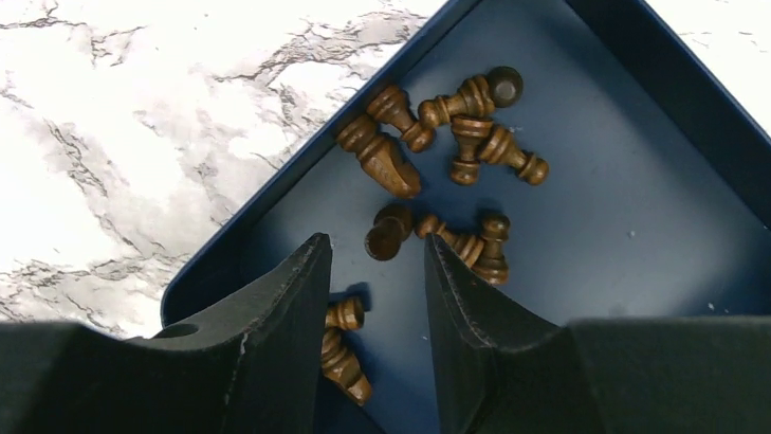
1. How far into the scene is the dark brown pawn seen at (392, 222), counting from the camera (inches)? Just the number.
7
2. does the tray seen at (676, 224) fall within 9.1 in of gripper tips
yes
